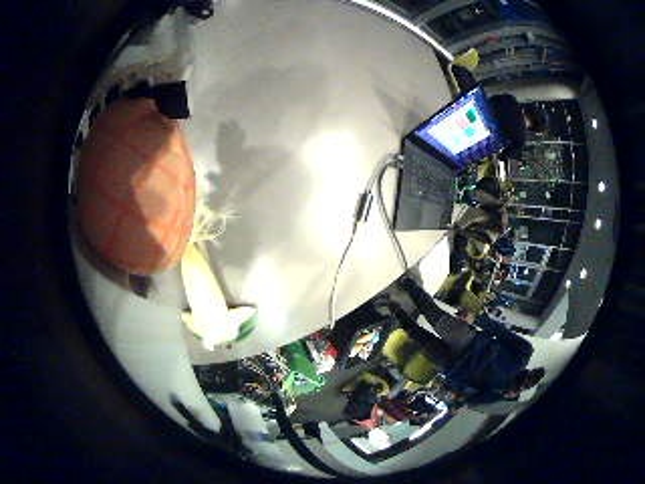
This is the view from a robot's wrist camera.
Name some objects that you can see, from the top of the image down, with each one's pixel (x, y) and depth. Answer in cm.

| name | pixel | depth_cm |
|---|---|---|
| black laptop | [464, 132] | 32.2 |
| white cable | [365, 196] | 31.7 |
| white cable | [394, 238] | 38.5 |

